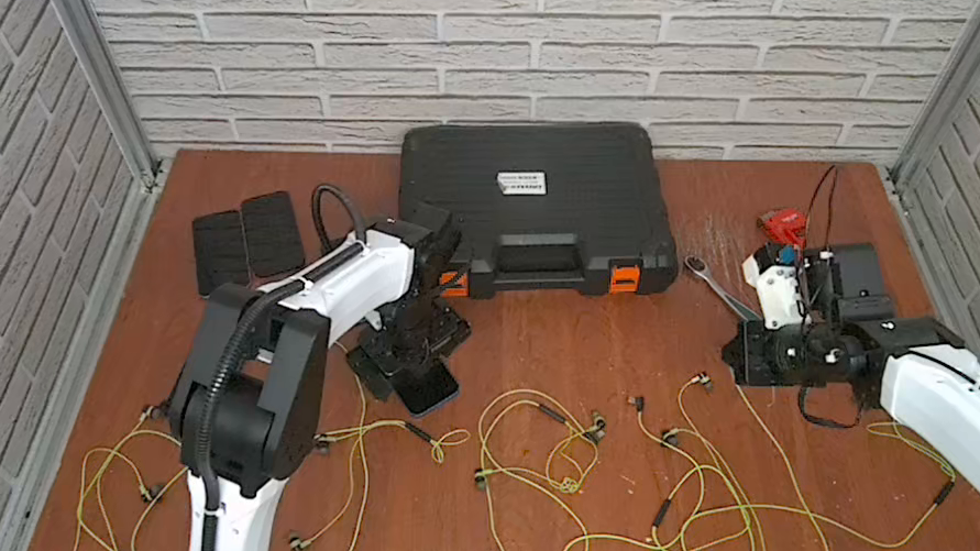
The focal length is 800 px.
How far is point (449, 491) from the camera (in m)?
0.911
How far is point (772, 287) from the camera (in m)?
0.833
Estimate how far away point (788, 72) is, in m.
1.148
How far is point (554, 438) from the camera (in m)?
0.953
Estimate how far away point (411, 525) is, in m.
0.892
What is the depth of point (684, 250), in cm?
113.4
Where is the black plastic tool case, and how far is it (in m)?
(522, 197), 1.099 m
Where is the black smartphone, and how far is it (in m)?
(272, 245), 1.151 m
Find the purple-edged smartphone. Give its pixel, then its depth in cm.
(220, 243), 113.2 cm
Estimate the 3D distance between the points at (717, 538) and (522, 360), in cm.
30.8
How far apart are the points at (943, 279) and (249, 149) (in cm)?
106.0
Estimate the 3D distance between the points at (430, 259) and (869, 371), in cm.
39.8
